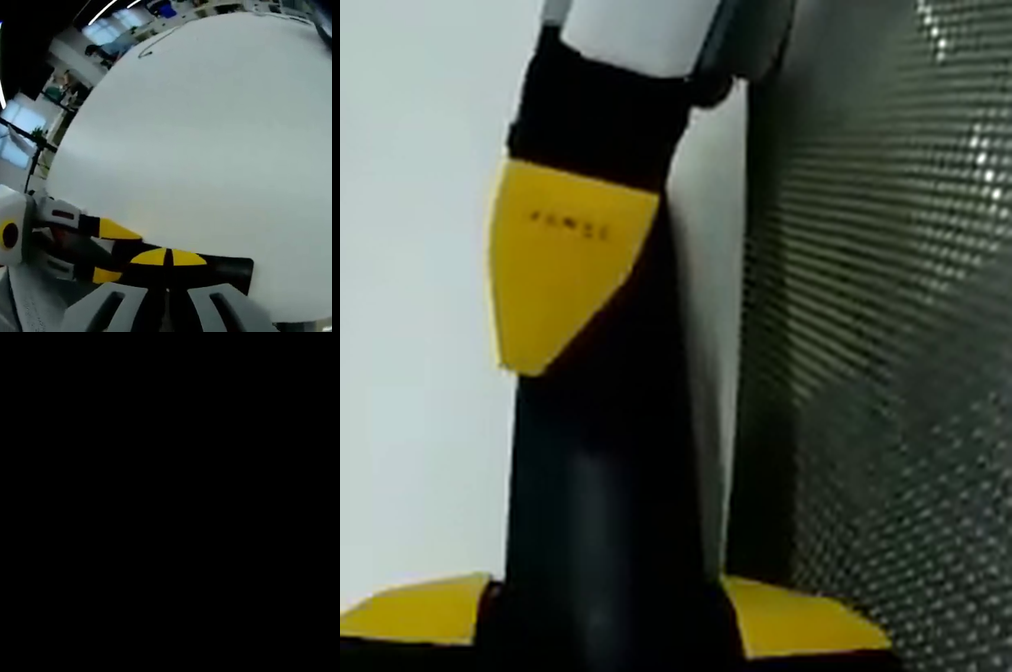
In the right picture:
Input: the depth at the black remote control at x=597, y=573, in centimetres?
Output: 10.9
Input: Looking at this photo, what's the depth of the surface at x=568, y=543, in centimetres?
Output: 11.2
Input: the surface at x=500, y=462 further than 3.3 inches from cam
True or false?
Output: True.
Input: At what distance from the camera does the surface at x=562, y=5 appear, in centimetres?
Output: 8.6
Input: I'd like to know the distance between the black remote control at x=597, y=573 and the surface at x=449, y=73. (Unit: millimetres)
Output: 204
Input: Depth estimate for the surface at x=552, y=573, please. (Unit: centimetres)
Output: 11.0
